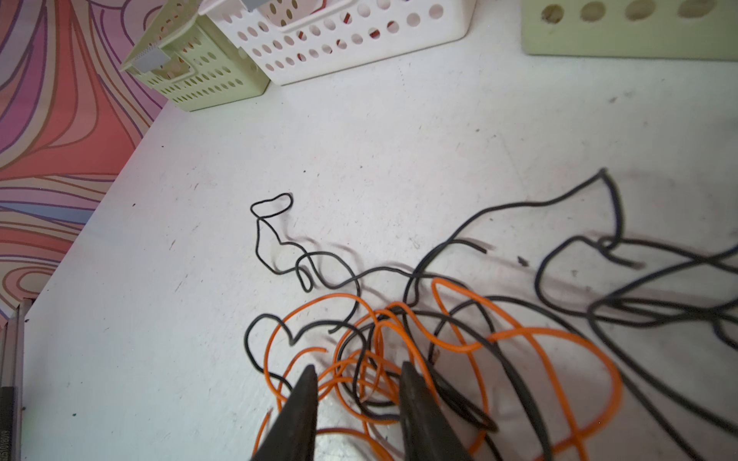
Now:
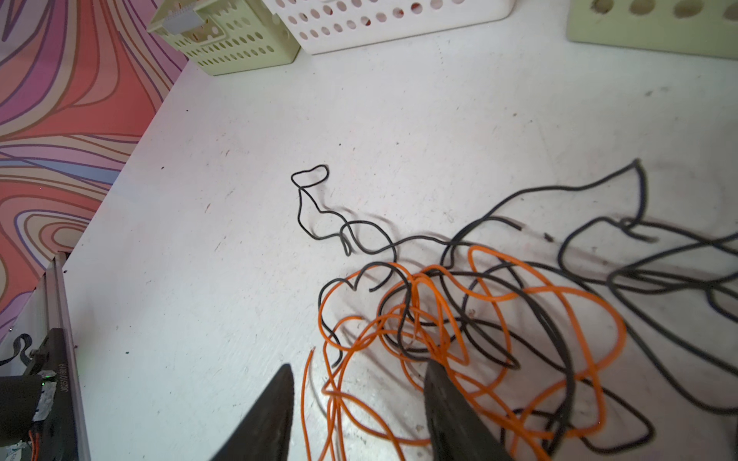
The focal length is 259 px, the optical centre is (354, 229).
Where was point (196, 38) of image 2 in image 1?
[168, 75]
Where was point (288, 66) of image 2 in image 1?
[259, 98]
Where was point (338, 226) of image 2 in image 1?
[296, 259]
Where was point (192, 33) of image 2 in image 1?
[165, 71]
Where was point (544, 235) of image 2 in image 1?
[518, 259]
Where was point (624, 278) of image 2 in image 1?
[609, 309]
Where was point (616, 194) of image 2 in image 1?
[592, 208]
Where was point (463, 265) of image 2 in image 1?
[429, 300]
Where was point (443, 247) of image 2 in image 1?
[406, 279]
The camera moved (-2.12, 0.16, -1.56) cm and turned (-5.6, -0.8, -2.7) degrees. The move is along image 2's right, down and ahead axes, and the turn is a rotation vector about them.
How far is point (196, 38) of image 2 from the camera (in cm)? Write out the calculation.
Match in image 1: (168, 75)
Lens distortion: small, but non-square pixels can throw off triangulation
Depth ≈ 31.0 cm
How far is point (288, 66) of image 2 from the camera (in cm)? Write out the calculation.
Match in image 1: (259, 98)
Lens distortion: small, but non-square pixels can throw off triangulation
Depth ≈ 29.2 cm
